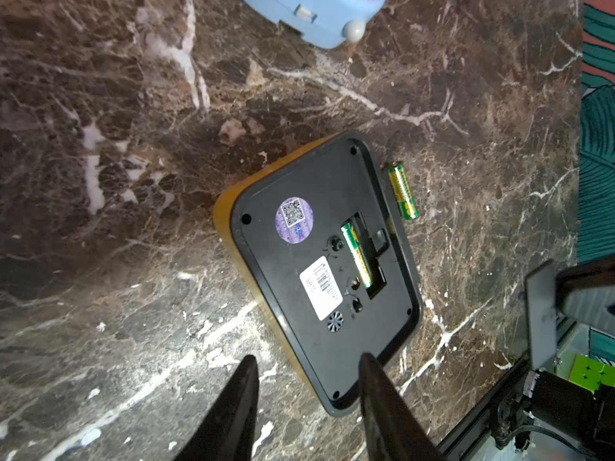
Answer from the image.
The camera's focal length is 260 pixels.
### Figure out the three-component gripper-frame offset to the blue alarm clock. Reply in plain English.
To get to the blue alarm clock: 1.3 cm to the right, 11.5 cm up and 11.1 cm forward.

